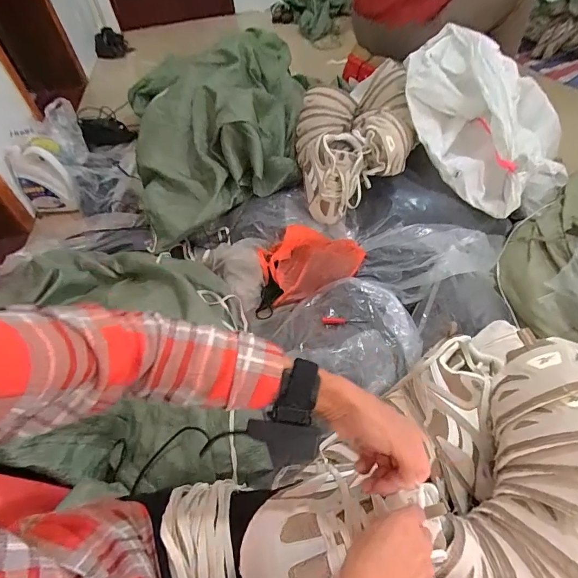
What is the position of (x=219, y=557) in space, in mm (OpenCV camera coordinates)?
(-68, 266, 366)

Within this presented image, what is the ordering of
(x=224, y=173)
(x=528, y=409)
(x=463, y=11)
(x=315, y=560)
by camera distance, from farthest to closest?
(x=463, y=11) > (x=224, y=173) > (x=528, y=409) > (x=315, y=560)

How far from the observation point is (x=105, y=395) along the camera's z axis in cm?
31.3

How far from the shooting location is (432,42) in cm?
106.2

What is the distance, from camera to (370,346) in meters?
0.741

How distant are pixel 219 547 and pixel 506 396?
1.213 feet

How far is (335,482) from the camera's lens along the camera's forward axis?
419mm

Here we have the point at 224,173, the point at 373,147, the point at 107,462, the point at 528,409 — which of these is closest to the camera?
the point at 528,409

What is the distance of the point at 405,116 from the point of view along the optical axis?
1070mm

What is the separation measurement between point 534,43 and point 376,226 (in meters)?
2.064

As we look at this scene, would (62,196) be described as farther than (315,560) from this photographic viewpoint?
Yes

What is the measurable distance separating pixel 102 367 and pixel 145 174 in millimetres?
1028

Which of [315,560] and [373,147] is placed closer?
[315,560]

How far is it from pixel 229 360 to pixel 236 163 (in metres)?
0.863

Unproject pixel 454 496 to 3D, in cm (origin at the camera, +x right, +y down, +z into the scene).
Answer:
(21.5, 27.0, 46.7)

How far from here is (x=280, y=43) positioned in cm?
143.6

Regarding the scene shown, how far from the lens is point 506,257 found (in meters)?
0.971

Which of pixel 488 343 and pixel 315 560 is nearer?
pixel 315 560

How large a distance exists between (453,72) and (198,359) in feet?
3.741

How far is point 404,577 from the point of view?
0.269 m

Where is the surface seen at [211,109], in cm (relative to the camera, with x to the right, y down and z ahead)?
(-22.0, -51.4, 112.1)

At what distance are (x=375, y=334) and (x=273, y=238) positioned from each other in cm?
38.5

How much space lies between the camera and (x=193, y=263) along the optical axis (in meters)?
1.014
